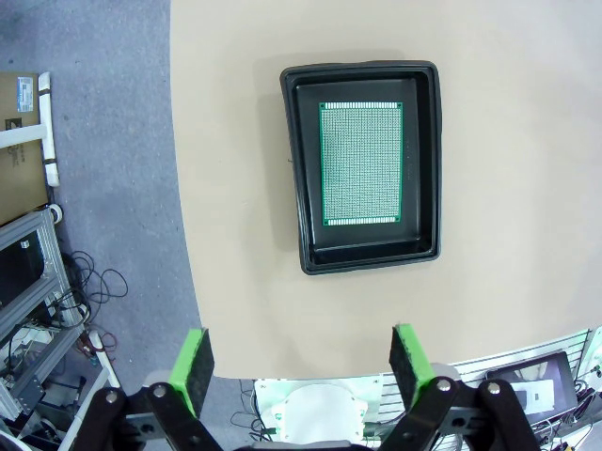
(1) How far off is pixel (x=158, y=214) from whoever took this picture (centimeters)?
Solution: 122.3
(2) Which lies at the greater depth: pixel (x=405, y=381) or pixel (x=326, y=21)?
Solution: pixel (x=326, y=21)
(3) what depth is pixel (x=242, y=50) at
Measure in centimeters.
Solution: 27.9
